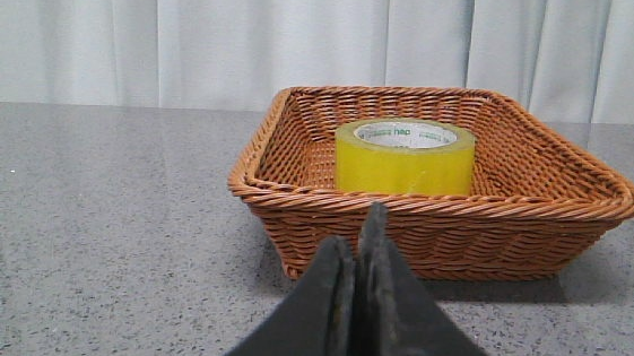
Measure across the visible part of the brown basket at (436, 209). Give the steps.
True size ~ 24.1 cm
Edge pixels: (228, 182), (633, 185)
Size in the image = sqrt((633 - 228)**2 + (185 - 182)**2) = 405 px
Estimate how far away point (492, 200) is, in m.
0.304
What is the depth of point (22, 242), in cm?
37.9
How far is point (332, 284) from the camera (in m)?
0.095
